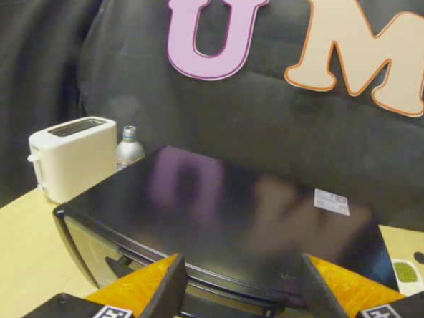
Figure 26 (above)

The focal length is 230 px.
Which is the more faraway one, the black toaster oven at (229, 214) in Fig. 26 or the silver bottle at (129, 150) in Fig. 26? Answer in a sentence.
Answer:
Between the black toaster oven at (229, 214) in Fig. 26 and the silver bottle at (129, 150) in Fig. 26, the object deeper in the scene is the silver bottle.
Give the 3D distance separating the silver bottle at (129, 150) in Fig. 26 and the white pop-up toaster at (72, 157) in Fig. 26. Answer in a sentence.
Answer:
The silver bottle at (129, 150) in Fig. 26 and the white pop-up toaster at (72, 157) in Fig. 26 are 134 millimeters apart.
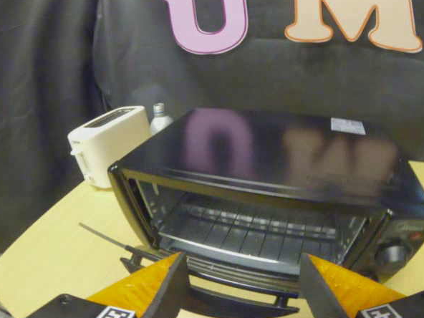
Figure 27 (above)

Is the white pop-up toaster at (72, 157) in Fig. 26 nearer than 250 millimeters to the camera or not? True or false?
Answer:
false
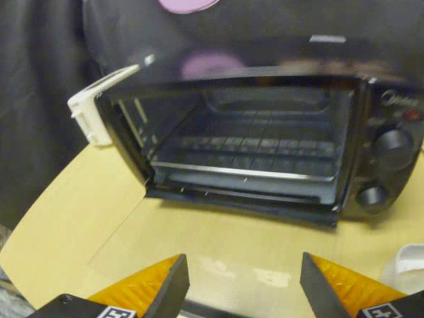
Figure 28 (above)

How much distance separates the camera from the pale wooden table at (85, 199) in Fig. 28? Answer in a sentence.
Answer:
The estimated depth of the pale wooden table at (85, 199) in Fig. 28 from the camera is 408 millimeters.
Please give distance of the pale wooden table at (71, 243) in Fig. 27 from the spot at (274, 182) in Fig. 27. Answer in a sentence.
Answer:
The Euclidean distance from the pale wooden table at (71, 243) in Fig. 27 to the spot at (274, 182) in Fig. 27 measures 422 millimeters.
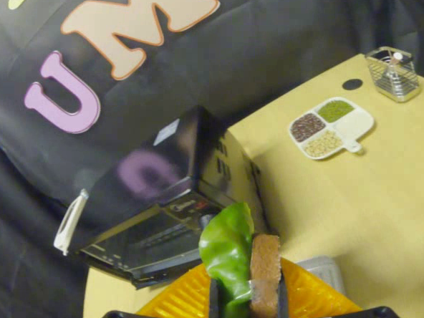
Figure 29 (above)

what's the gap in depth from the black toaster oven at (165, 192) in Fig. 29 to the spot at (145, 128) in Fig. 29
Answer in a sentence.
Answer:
The depth of the spot at (145, 128) in Fig. 29 exceeds that of the black toaster oven at (165, 192) in Fig. 29 by 483 millimeters.
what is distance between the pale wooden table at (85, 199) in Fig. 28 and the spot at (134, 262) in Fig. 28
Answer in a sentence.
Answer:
The real-world distance between the pale wooden table at (85, 199) in Fig. 28 and the spot at (134, 262) in Fig. 28 is approximately 202 millimeters.
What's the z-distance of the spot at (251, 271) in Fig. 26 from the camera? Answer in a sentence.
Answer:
Along the camera's viewing axis, the spot at (251, 271) in Fig. 26 is 153 millimeters out.
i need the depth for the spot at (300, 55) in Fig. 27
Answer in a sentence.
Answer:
The estimated depth of the spot at (300, 55) in Fig. 27 from the camera is 511 millimeters.
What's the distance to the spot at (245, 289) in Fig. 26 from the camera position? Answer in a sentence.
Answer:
The distance between the camera and the spot at (245, 289) in Fig. 26 comes out to 136 millimeters.
